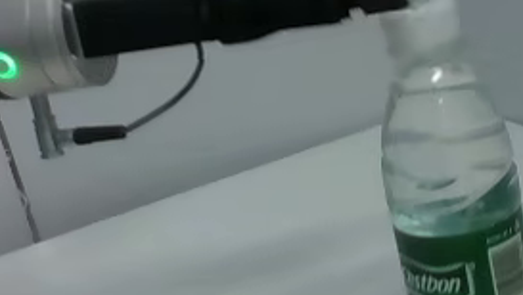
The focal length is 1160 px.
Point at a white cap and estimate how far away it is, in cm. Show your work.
Position in the image: (428, 27)
Edges: (385, 32), (458, 16)
Apparent size = sqrt((458 - 385)^2 + (32 - 16)^2) = 75 px
Actual size: about 3.2 cm
Distance = focal length * actual size / apparent size = 1160 * 3.2 / 75 = 49.5 cm
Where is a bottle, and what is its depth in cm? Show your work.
Position in the image: (449, 163)
Edges: (389, 203), (517, 182)
Apparent size = sqrt((517 - 389)^2 + (203 - 182)^2) = 130 px
Actual size: about 5.8 cm
Distance = focal length * actual size / apparent size = 1160 * 5.8 / 130 = 51.8 cm
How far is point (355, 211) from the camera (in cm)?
79.6
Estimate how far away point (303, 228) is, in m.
0.786
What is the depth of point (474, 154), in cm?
49.8
